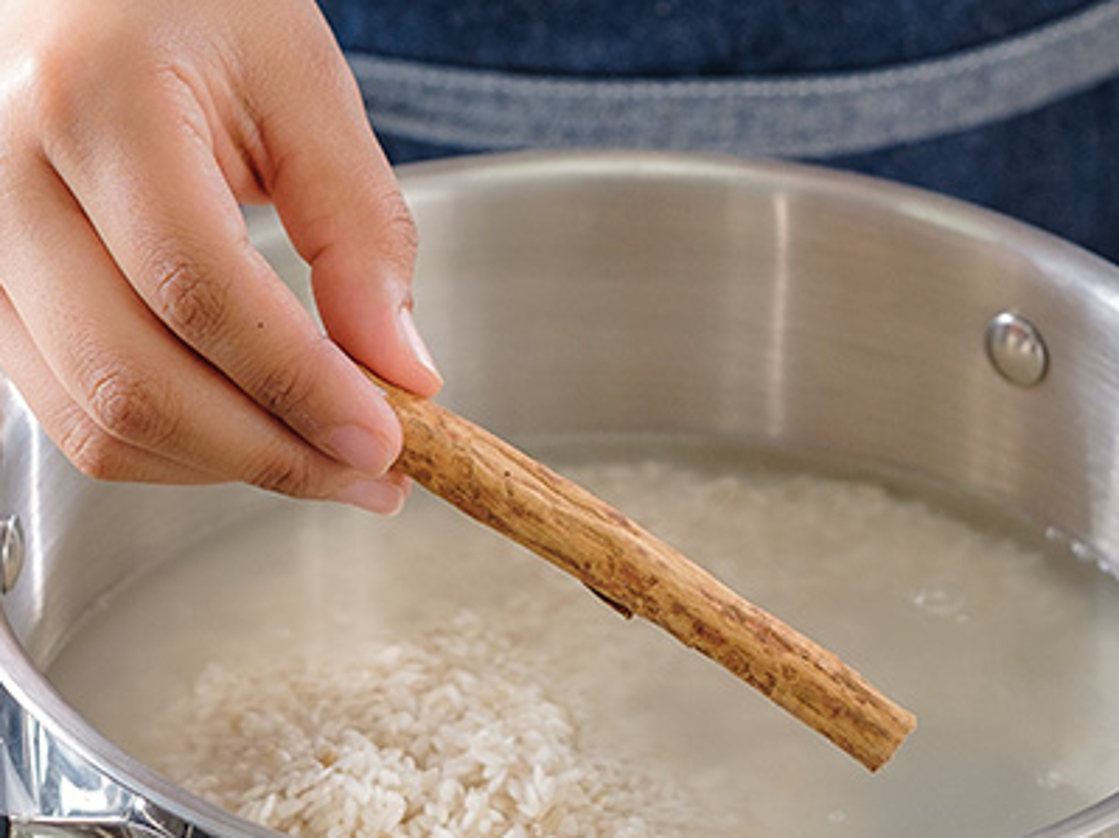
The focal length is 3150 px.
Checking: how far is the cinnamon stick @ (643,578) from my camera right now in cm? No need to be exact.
approx. 57 cm
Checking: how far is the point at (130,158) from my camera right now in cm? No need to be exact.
approx. 53 cm
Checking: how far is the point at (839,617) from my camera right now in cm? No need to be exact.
approx. 67 cm
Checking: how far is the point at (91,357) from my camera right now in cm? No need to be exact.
approx. 54 cm
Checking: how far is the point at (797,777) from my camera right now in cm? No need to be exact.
approx. 61 cm
